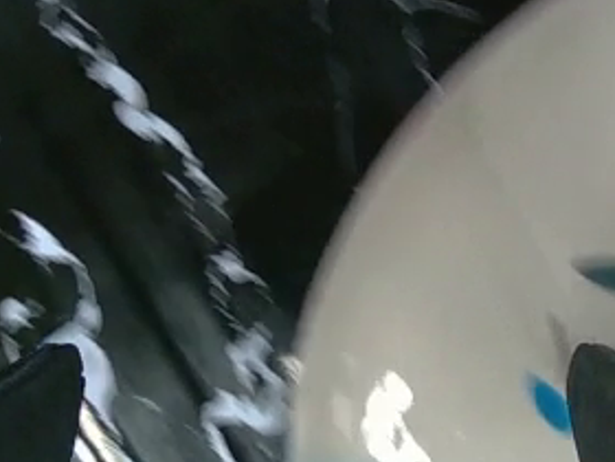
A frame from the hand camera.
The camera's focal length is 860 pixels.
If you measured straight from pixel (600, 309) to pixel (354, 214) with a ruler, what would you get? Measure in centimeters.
Straight line: 4.7 cm.
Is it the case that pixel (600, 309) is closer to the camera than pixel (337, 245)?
Yes
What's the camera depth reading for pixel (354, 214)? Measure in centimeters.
That's 15.9 cm.
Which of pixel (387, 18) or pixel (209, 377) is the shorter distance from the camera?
I'd say pixel (387, 18).
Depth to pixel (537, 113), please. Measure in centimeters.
Maybe 14.5 cm.
